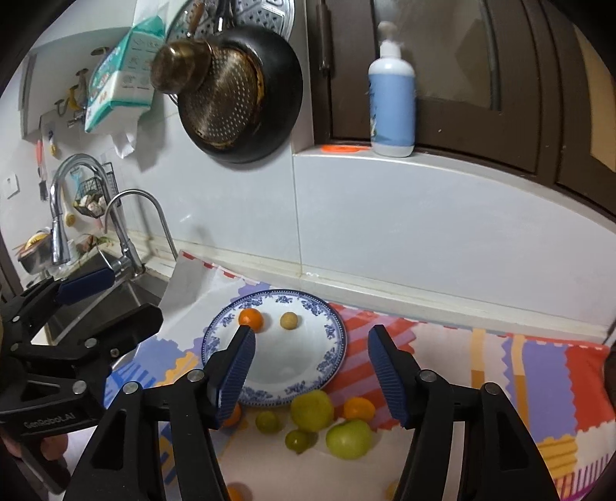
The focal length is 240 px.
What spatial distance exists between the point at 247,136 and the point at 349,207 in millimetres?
168

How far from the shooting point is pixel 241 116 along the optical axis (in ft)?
0.820

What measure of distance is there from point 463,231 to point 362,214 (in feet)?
0.463

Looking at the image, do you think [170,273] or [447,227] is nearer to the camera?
[447,227]

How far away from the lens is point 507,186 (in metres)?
0.204

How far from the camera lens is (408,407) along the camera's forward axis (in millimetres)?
64

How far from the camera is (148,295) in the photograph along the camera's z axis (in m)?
0.472

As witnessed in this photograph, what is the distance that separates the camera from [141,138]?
1.286ft

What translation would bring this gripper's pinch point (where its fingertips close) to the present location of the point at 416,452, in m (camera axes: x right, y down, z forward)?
(0.026, 0.012, -0.086)

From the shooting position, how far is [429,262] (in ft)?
1.013

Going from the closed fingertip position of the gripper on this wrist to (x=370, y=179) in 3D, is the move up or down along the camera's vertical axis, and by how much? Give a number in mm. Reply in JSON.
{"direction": "up", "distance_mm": 145}

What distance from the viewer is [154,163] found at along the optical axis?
41.6 centimetres

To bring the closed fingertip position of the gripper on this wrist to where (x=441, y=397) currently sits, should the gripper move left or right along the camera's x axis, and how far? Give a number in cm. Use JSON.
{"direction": "right", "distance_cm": 4.2}

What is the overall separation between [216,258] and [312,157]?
30.2 cm

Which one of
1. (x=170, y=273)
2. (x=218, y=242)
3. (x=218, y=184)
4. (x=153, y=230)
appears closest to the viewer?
(x=218, y=184)

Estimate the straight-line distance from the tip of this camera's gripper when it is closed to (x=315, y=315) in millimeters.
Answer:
253

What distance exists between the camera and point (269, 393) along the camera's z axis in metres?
0.265

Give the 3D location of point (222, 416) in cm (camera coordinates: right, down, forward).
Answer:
(-3.1, 5.2, 6.6)

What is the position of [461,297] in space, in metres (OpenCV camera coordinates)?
(0.231, 0.050, 0.314)

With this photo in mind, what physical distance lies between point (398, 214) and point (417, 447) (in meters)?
0.285

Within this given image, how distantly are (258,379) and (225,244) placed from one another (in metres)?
0.281

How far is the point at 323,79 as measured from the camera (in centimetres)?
27.6

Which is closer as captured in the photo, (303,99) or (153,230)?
(303,99)

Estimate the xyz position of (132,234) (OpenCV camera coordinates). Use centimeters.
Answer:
(-60.6, -10.6, 63.1)

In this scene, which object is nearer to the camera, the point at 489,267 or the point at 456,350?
the point at 489,267

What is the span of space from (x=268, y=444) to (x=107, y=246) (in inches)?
37.79

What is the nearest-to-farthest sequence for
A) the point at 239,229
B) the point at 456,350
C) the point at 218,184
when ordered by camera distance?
the point at 456,350 < the point at 218,184 < the point at 239,229
